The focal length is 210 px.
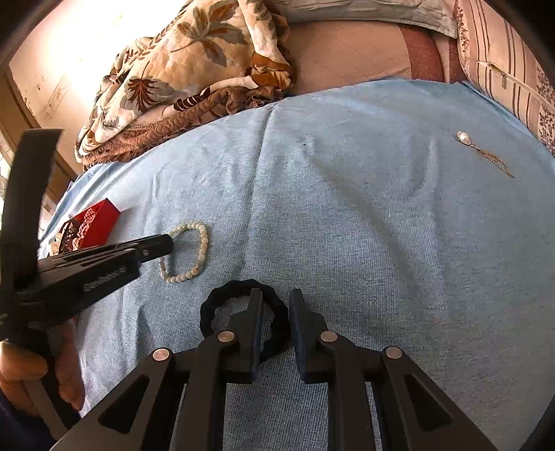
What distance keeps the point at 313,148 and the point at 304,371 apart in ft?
0.65

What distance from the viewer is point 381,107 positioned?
218 mm

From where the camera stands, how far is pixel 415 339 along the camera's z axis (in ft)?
0.28

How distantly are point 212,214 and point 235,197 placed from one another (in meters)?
0.03

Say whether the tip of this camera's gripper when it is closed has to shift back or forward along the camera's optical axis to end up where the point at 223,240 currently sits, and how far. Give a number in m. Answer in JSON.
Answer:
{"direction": "forward", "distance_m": 0.041}

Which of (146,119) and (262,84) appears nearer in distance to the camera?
(262,84)

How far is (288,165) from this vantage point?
197mm

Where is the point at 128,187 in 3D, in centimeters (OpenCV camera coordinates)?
(-27.0, -9.7, 32.0)

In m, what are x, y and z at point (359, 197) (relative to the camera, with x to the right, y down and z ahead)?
(0.064, -0.031, 0.148)

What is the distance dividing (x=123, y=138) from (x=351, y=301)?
0.60 metres

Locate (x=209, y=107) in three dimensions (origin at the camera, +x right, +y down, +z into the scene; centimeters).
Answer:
(-12.9, -26.5, 35.3)

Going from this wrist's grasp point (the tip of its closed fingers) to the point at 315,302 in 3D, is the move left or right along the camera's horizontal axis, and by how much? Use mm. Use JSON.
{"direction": "right", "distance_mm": 23}

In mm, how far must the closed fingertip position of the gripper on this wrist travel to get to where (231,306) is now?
31

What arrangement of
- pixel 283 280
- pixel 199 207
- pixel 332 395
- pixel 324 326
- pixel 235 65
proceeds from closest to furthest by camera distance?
1. pixel 332 395
2. pixel 324 326
3. pixel 283 280
4. pixel 199 207
5. pixel 235 65

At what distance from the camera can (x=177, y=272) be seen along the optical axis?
0.17 metres

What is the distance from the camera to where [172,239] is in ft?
0.63

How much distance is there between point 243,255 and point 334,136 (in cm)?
15.7

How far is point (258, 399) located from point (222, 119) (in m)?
0.42

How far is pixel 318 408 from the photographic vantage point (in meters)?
0.08

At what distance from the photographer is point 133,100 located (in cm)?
30.4

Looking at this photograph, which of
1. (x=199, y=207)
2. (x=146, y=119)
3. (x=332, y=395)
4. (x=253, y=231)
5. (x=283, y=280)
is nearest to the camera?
(x=332, y=395)

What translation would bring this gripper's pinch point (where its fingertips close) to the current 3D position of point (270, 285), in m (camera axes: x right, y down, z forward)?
(-0.003, -0.007, 0.006)

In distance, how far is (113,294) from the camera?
0.18 metres

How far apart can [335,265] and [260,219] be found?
7.3 centimetres

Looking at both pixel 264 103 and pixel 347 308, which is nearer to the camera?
pixel 347 308

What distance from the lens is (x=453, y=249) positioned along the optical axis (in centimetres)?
10.0
